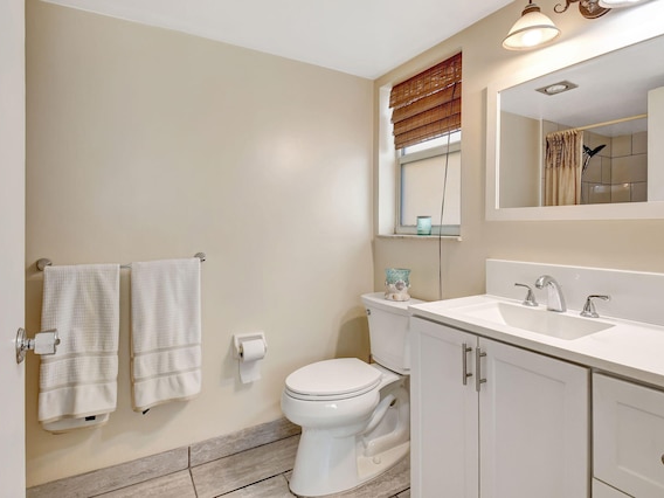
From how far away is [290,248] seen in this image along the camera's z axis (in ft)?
6.93

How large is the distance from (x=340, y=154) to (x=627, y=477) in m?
1.90

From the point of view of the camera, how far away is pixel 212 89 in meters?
1.87

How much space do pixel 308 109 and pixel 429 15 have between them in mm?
785

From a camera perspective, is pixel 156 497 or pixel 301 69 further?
pixel 301 69

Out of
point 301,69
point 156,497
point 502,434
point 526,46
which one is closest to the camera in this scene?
point 502,434

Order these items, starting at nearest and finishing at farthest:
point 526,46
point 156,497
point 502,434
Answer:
1. point 502,434
2. point 526,46
3. point 156,497

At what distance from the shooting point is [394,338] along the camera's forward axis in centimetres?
188

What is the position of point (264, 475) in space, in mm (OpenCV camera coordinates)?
(-321, 1085, 1784)

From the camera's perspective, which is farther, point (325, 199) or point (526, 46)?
point (325, 199)

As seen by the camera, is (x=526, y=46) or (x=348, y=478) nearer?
(x=526, y=46)

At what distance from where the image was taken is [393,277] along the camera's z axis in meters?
2.02

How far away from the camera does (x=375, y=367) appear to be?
1.96 meters

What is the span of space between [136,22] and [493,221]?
6.09 ft

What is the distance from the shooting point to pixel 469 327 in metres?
1.19

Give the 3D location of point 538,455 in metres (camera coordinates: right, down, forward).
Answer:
(0.56, 0.56, 1.00)

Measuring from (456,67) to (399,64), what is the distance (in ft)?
1.30

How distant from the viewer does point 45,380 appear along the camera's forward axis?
59.0 inches

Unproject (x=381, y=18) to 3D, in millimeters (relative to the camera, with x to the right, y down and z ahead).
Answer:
(229, -1058, 1695)

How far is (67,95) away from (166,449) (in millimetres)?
1667

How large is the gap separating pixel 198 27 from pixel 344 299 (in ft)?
5.37

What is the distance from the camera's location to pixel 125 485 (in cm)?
171

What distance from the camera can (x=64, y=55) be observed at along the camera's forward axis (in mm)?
1584
